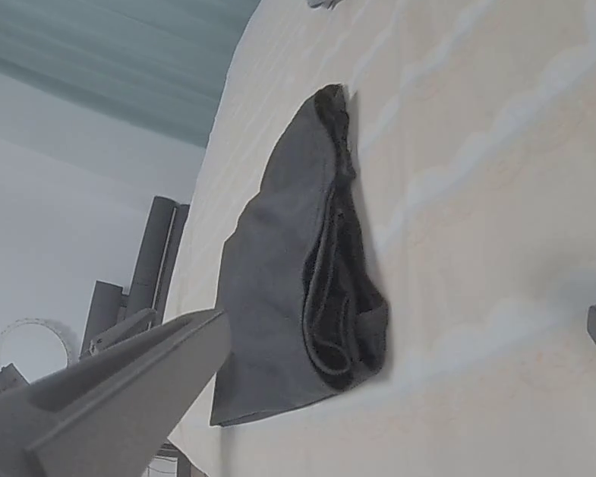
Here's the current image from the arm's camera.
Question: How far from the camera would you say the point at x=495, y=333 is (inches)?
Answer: About 5.3 inches.

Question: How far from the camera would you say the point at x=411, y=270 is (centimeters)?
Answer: About 18.8 centimeters.

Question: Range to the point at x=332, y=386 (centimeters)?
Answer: About 20.2 centimeters.

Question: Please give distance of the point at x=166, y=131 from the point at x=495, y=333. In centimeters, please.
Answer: About 291.8 centimeters.

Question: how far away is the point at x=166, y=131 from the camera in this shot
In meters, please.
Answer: About 2.761 meters.

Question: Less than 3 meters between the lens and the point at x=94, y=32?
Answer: Yep.

